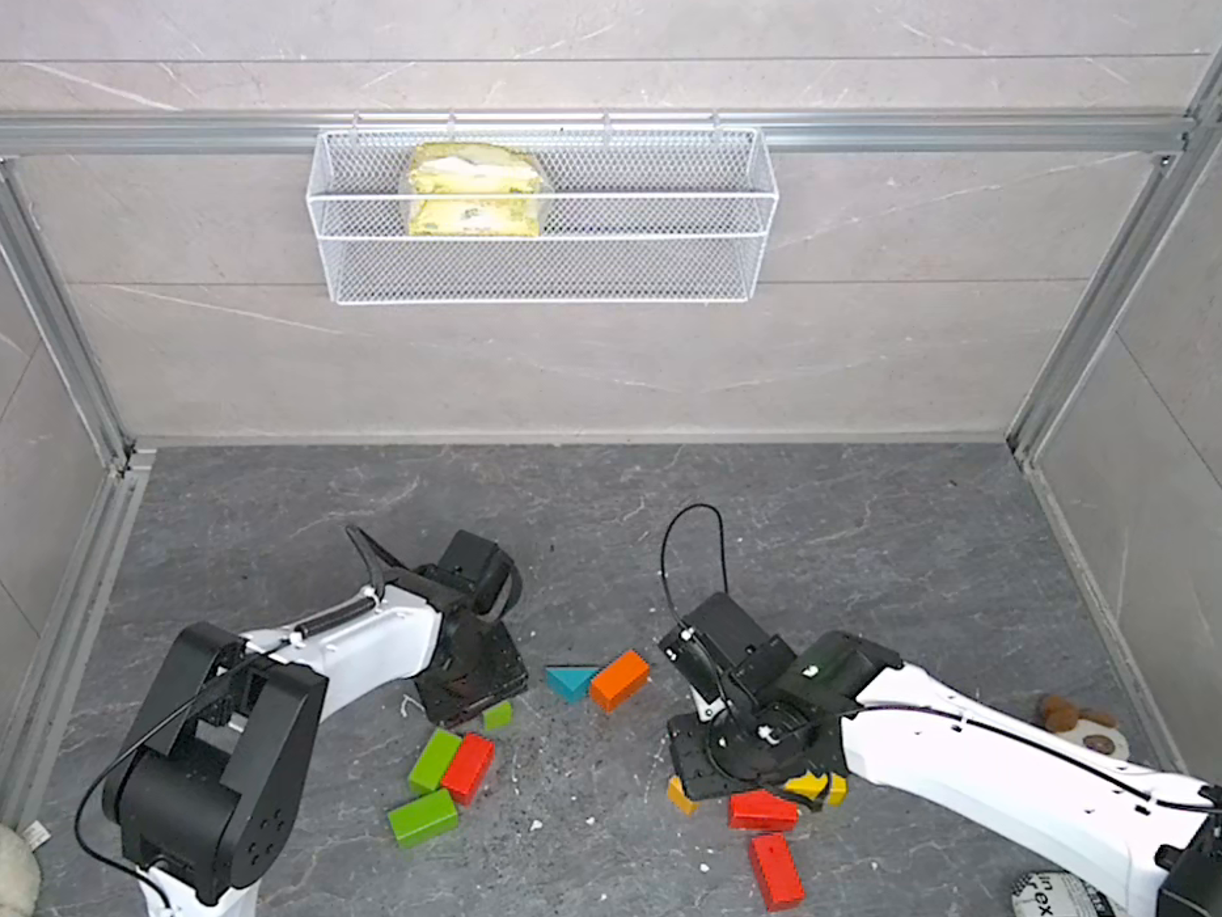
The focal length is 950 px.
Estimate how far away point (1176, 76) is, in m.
0.915
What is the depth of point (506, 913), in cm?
86.0
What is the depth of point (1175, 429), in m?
1.012
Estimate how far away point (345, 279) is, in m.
0.982
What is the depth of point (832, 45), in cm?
88.5
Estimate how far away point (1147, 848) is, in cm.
45.2
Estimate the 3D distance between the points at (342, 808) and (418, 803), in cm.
8.0
